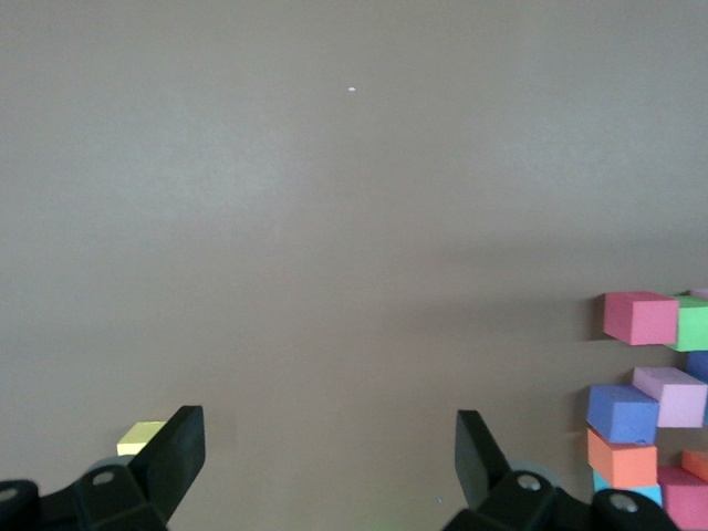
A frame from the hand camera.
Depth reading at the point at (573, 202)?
586 millimeters.
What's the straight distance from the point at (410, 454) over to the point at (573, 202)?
431 millimeters.
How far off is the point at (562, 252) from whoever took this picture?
596 millimeters.
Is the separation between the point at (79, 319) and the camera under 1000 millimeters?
Yep.
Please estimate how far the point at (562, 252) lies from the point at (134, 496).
607 millimeters.
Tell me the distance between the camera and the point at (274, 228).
588 millimeters.
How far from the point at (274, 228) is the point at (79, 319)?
311 millimeters.
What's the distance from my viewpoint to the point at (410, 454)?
641 millimeters.
